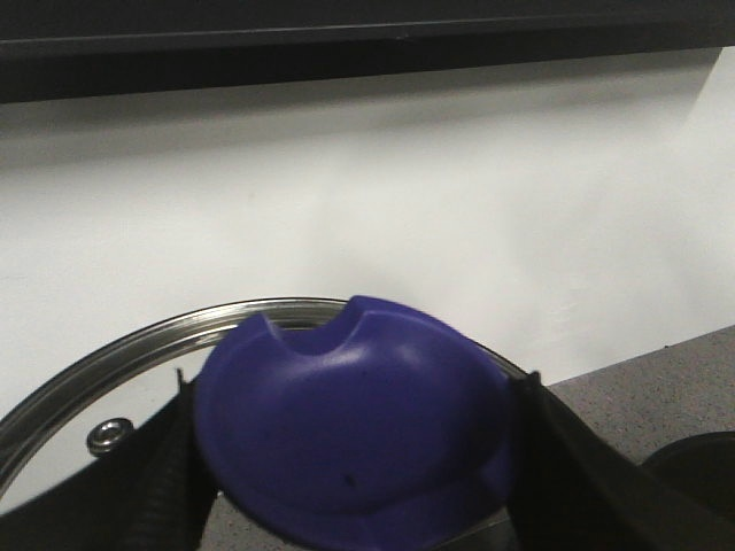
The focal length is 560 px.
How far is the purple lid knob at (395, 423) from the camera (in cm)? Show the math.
Real span: about 5.7 cm
Edge pixels: (195, 423), (515, 423)
Span in pixels = 515 - 195 = 320 px
Distance = focal length * real span / span in pixels = 560 * 5.7 / 320 = 10.0 cm
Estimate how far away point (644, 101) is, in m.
0.429
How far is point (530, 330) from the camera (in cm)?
48.7
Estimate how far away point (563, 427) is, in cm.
9.9
